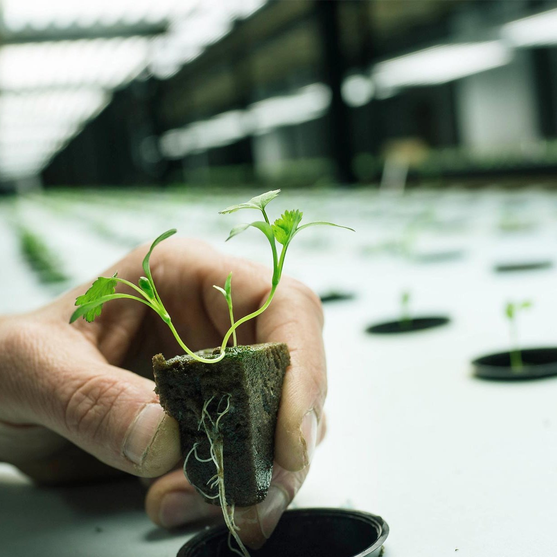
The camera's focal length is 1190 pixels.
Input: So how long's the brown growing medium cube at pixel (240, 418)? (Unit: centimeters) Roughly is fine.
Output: 4 cm
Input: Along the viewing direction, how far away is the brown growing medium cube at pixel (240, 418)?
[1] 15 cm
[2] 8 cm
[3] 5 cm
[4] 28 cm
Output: 4
